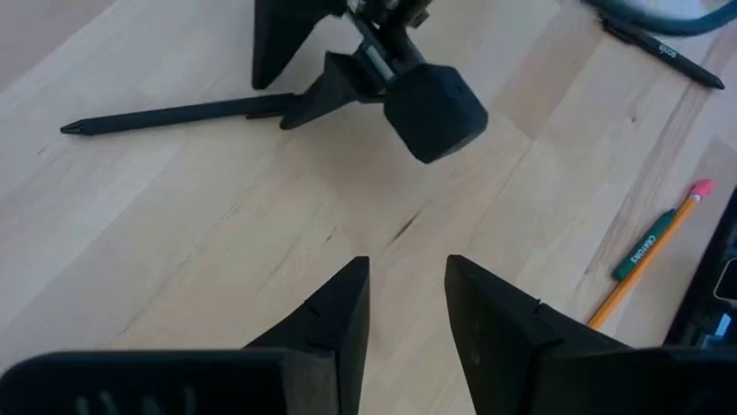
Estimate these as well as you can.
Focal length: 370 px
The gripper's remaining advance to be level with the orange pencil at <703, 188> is 21.9 cm.
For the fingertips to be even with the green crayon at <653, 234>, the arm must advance 18.7 cm.
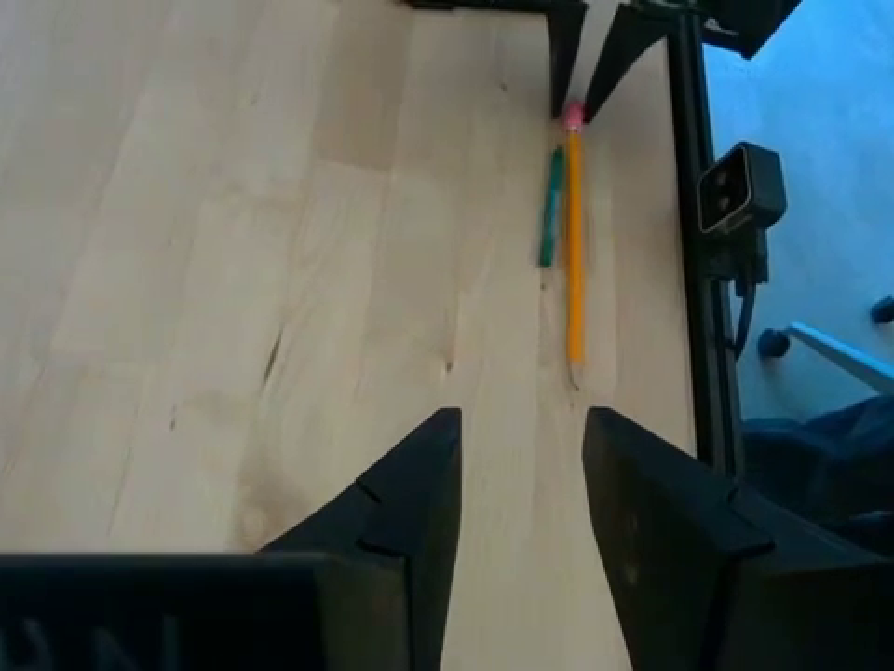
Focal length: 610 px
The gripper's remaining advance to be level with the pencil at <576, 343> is 21.9 cm.
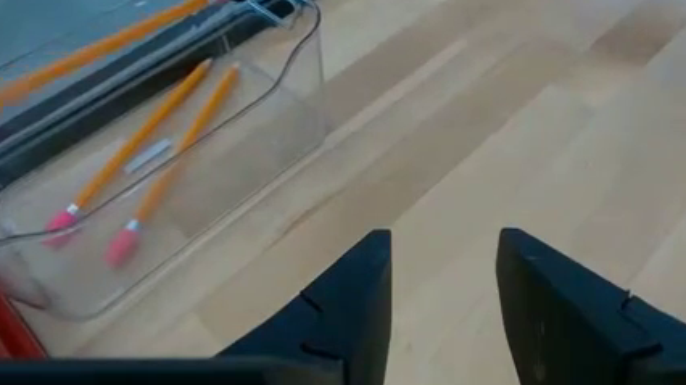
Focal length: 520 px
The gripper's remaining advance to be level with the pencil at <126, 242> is 22.3 cm.
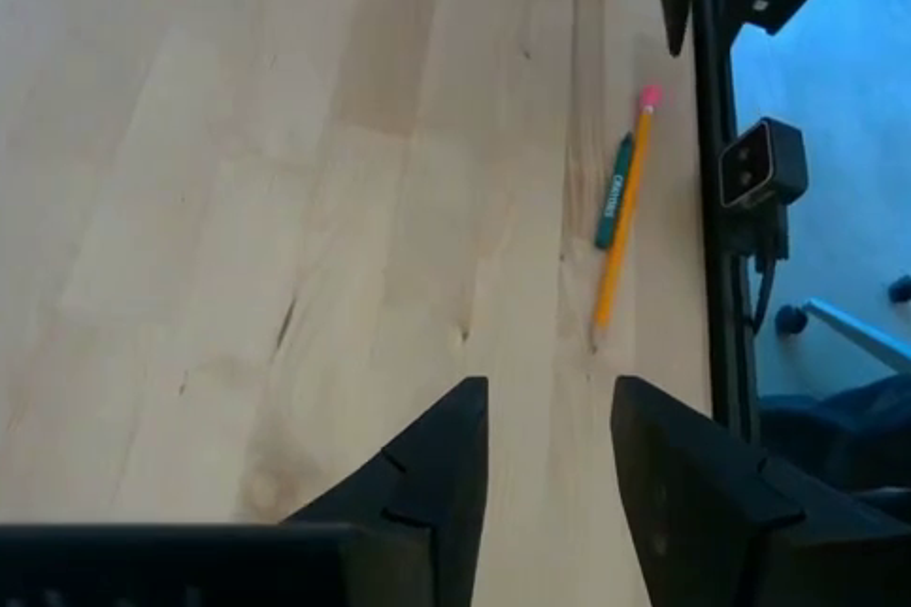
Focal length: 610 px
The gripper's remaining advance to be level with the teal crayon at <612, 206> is 27.2 cm.
